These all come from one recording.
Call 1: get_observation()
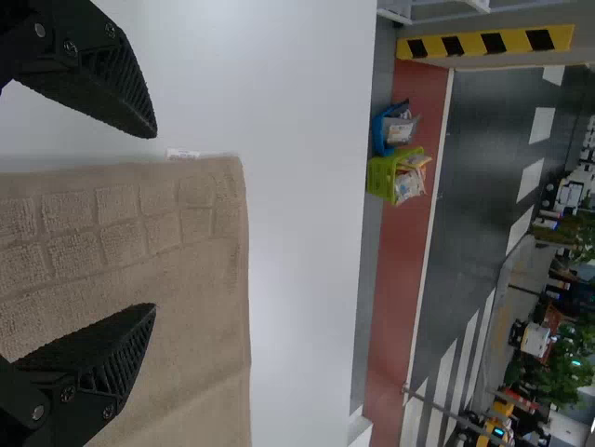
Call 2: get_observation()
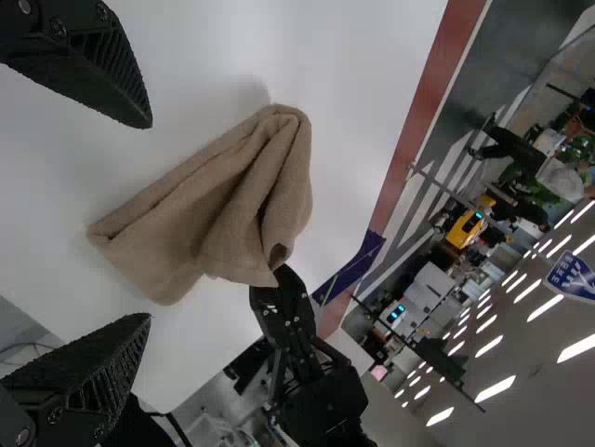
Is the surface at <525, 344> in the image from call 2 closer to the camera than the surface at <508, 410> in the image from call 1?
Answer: Yes
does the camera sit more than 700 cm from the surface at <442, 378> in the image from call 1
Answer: No
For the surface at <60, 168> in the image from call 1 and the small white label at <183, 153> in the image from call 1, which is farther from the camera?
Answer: small white label at <183, 153> in the image from call 1
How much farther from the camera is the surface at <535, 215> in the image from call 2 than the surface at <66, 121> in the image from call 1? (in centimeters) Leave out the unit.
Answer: 821.0
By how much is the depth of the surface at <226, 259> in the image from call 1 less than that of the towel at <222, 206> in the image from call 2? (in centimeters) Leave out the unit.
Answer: 7.4
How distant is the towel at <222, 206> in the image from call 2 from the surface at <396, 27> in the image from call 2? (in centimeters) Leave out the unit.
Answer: 30.0
